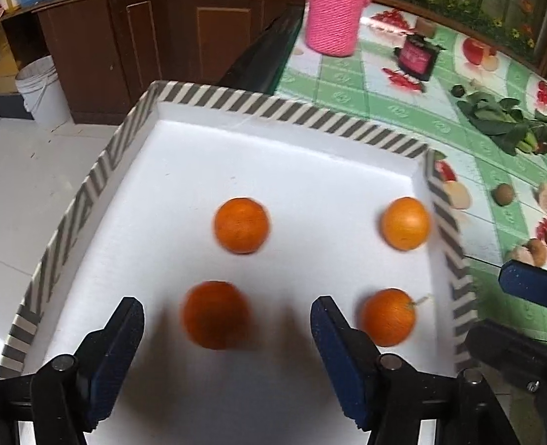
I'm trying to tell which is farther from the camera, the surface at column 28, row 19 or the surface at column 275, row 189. I think the surface at column 28, row 19.
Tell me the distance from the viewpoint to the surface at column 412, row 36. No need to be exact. It's 351mm away.
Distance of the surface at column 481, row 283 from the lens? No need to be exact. 193mm, roughly.
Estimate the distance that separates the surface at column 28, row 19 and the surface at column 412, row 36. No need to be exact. It comes to 1876mm.
